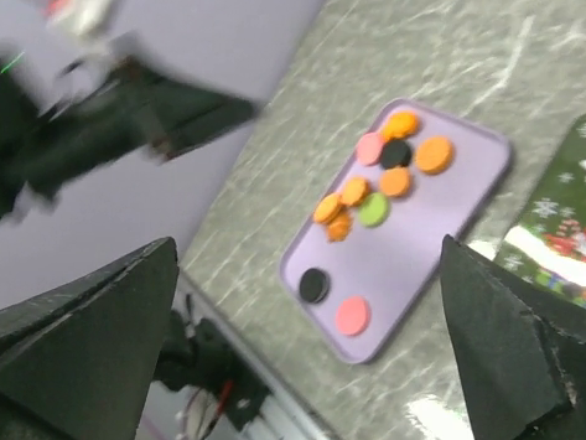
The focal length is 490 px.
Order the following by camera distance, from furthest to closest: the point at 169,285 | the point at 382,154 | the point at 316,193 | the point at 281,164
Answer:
the point at 281,164 → the point at 316,193 → the point at 382,154 → the point at 169,285

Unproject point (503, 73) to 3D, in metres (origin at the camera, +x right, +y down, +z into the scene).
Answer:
(0.251, -0.174, 0.554)

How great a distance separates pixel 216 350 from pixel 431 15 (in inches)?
22.32

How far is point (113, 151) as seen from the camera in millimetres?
422

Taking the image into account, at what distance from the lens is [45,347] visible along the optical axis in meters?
0.09

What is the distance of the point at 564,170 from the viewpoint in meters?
0.39

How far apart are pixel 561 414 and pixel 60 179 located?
425 mm

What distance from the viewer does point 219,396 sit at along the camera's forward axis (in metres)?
0.68

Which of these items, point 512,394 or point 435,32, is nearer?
point 512,394

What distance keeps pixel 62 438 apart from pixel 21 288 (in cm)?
82.7

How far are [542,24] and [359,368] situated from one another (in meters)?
0.45

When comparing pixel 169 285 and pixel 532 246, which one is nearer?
pixel 169 285

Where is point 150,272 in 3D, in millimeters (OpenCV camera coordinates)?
(-38, 14, 133)

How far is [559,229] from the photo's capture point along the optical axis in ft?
1.25

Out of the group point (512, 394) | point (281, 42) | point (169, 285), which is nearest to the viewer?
point (512, 394)

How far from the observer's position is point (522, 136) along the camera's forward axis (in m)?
0.51

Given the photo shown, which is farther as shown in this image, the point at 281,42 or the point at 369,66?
the point at 281,42

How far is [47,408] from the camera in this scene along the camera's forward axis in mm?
87

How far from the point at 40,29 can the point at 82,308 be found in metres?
0.76

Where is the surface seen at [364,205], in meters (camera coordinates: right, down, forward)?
(0.092, -0.020, 0.620)

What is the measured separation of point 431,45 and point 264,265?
402mm

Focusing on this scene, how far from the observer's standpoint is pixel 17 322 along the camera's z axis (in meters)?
0.09

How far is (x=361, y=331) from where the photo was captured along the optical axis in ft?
1.83
